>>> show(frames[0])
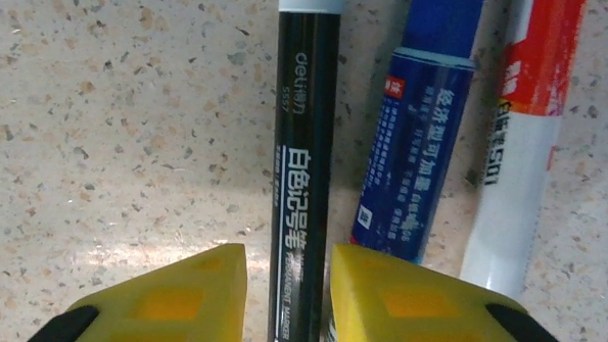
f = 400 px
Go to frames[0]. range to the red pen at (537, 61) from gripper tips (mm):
73
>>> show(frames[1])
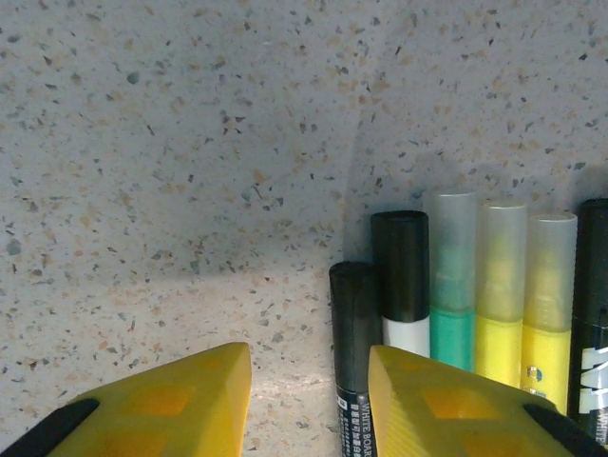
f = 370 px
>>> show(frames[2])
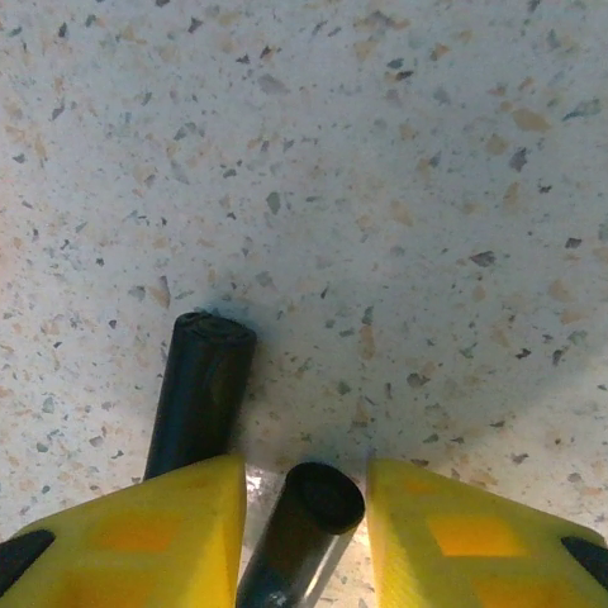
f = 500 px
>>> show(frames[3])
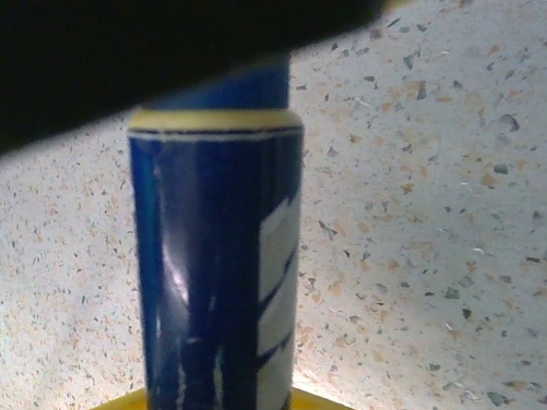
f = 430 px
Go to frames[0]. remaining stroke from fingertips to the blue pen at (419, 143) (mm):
10
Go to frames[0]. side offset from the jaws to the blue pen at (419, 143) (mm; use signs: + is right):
29
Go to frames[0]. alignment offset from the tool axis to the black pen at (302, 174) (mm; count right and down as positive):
[3, -17]
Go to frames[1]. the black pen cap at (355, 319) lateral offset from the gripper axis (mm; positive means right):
13
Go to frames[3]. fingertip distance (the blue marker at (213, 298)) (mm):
55
